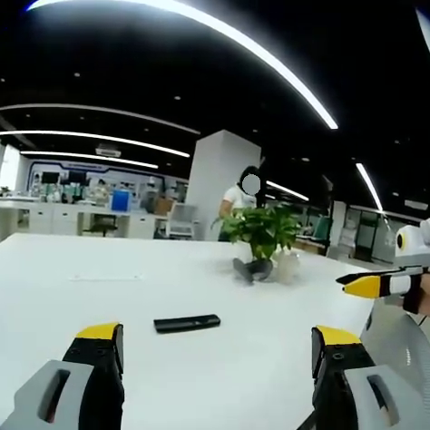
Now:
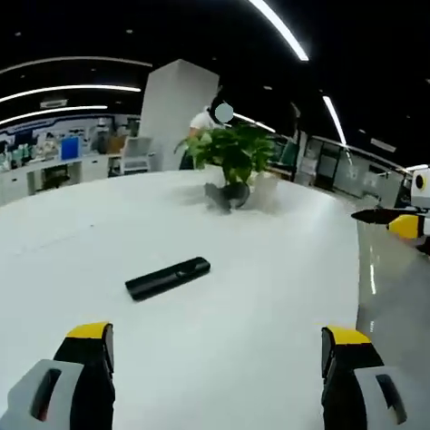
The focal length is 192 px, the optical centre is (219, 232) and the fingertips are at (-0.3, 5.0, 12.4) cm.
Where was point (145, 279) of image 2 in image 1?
[169, 321]
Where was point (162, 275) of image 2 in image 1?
[183, 321]
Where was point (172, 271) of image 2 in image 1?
[191, 320]
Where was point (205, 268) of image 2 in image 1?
[216, 322]
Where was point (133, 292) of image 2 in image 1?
[158, 327]
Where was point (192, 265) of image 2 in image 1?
[207, 319]
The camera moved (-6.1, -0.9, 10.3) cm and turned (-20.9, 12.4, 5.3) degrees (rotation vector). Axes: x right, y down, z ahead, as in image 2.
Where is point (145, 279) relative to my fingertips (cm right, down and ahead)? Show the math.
In image 1: (169, 321)
Lens distortion: too large to triangulate
Depth by eye ~ 27.4 cm
Right of the camera ~ -11.4 cm
Down from the camera ~ 7.3 cm
From the fingertips = (right, down, depth) - fingertips = (-11.4, 7.3, 27.4) - (-0.3, 5.0, 12.4) = (-11.1, 2.3, 15.0) cm
Is that point where the fingertips would close? no
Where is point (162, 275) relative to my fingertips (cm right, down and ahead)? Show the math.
In image 1: (183, 321)
Lens distortion: too large to triangulate
Depth by eye ~ 29.0 cm
Right of the camera ~ -9.0 cm
Down from the camera ~ 6.8 cm
From the fingertips = (right, down, depth) - fingertips = (-9.0, 6.8, 29.0) - (-0.3, 5.0, 12.4) = (-8.7, 1.8, 16.6) cm
Is that point where the fingertips would close? no
